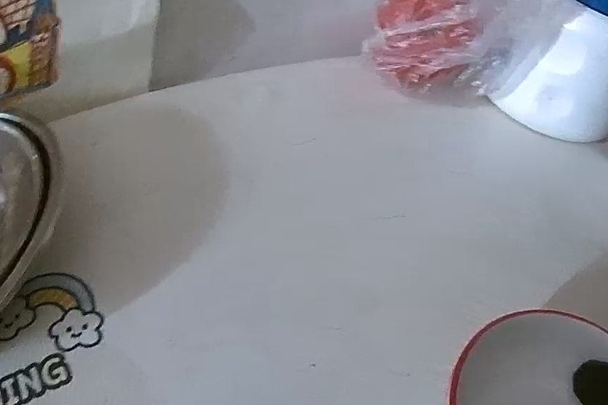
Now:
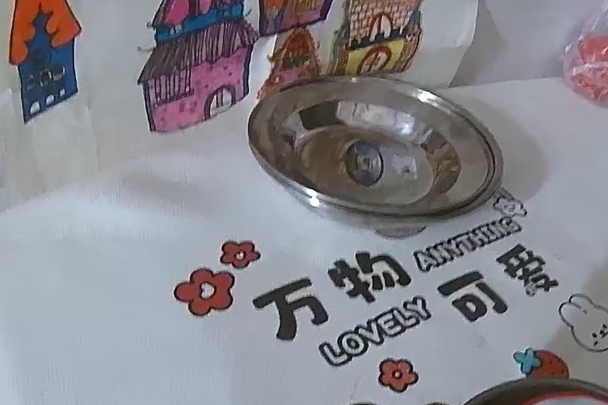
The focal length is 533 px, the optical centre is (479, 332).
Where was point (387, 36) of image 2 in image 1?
[1, 43]
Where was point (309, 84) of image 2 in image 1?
out of view
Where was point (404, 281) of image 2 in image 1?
out of view
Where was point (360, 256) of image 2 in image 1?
out of view
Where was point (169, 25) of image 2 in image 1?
out of view
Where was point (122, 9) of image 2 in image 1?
out of view
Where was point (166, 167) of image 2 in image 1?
out of view
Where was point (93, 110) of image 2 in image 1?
out of view
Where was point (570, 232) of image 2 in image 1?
[162, 381]
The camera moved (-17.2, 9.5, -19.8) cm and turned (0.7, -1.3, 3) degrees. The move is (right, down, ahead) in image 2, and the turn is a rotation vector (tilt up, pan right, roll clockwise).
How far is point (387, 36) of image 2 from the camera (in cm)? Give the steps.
Match in image 1: (1, 43)
Lens distortion: too large to triangulate
Depth ≈ 35.5 cm
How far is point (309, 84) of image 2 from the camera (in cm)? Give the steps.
Match in image 1: out of view, so can't triangulate
Depth ≈ 32.5 cm
